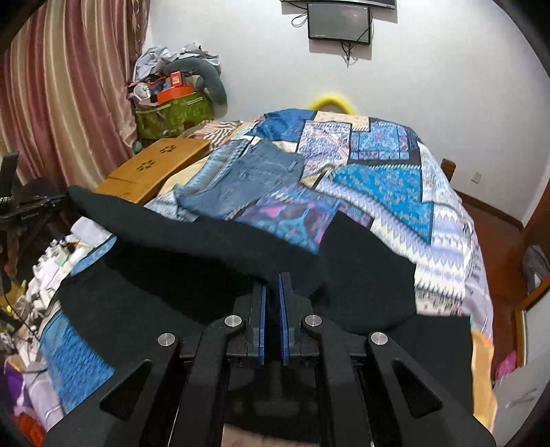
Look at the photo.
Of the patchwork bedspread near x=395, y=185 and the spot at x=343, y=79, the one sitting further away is the spot at x=343, y=79.
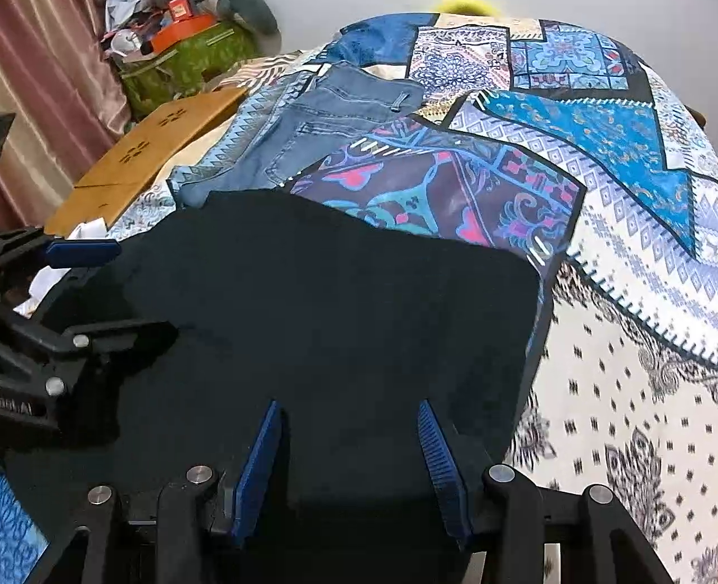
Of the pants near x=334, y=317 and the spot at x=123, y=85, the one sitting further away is the spot at x=123, y=85.
